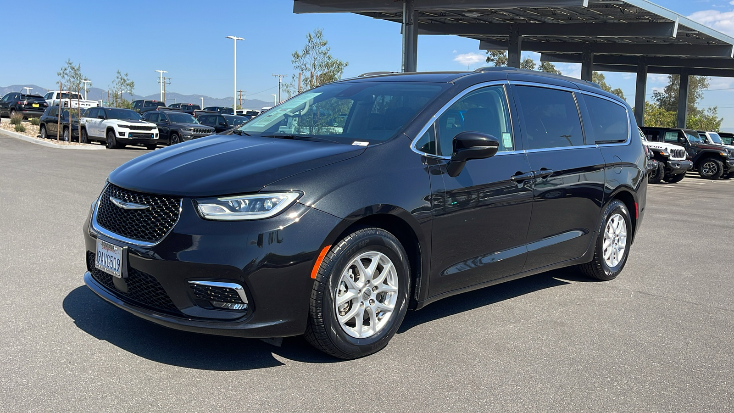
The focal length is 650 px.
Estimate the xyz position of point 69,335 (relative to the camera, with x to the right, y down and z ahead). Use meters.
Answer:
(-1.89, 0.82, 4.16)

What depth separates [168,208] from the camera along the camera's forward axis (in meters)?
3.67

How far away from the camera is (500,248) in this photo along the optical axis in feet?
15.9

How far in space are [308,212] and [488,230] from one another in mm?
1617

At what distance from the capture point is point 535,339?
445cm

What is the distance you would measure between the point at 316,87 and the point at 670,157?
18.6m

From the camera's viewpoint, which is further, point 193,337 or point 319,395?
point 193,337

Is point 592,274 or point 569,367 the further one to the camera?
point 592,274

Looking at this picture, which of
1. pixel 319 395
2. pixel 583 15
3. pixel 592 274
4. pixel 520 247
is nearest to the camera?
pixel 319 395

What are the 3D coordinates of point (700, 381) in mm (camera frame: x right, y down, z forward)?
(1955, 1027, 3826)

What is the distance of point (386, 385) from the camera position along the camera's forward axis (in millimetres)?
3602

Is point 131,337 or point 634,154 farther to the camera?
point 634,154

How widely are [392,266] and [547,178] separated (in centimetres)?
178

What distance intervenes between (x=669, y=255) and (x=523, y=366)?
464 centimetres

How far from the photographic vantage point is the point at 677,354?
4.27m

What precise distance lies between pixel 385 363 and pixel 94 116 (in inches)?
1005

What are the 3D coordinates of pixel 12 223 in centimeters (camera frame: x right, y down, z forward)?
(-438, 21, 805)

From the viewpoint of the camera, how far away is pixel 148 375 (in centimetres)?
360

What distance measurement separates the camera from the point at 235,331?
11.7ft

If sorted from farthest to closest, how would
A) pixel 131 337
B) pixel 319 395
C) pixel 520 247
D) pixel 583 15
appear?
pixel 583 15 → pixel 520 247 → pixel 131 337 → pixel 319 395

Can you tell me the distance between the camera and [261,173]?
3.70 m

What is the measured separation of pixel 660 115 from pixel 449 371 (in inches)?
2887

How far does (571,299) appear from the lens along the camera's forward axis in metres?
5.55
